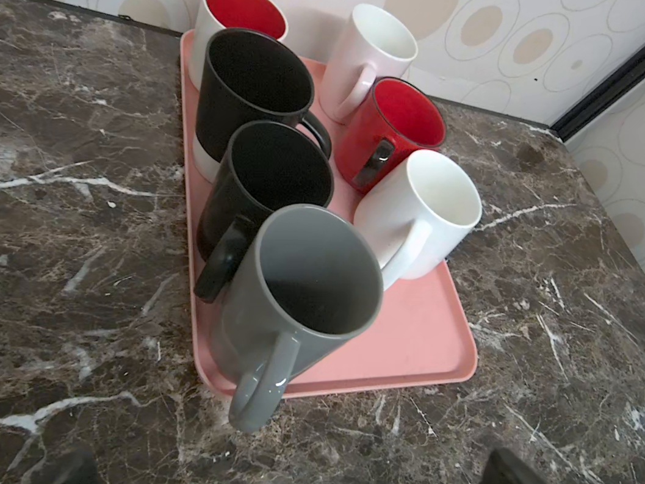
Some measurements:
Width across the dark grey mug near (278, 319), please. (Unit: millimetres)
about 65mm
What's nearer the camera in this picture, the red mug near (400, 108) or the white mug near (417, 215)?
the white mug
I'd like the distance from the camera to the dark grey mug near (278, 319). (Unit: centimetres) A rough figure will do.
about 21cm
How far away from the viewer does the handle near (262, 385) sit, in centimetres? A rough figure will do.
about 20cm
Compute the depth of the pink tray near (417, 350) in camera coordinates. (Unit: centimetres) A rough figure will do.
about 37cm
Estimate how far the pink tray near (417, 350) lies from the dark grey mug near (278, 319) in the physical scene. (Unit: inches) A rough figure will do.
about 8in
